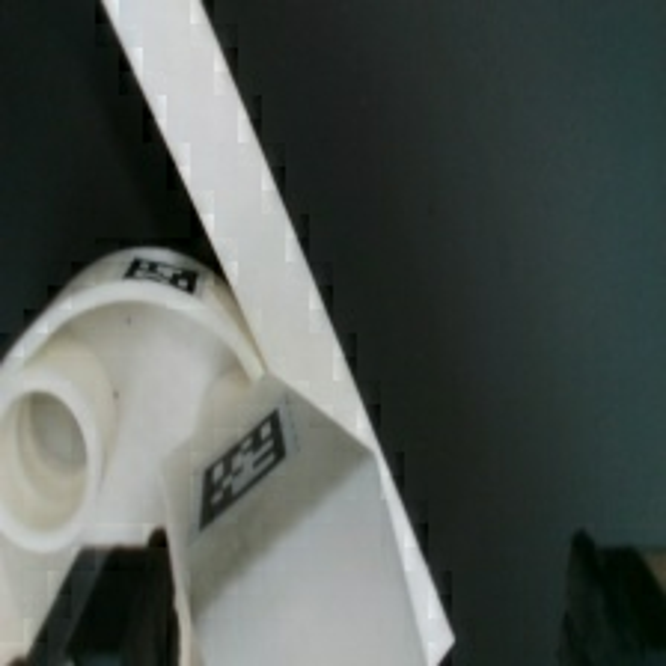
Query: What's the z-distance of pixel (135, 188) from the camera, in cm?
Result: 15.8 cm
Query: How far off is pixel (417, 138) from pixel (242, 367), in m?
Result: 0.079 m
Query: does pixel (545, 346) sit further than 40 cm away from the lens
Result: no
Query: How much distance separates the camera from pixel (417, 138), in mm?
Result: 174 mm
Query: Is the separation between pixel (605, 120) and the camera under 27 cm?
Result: yes
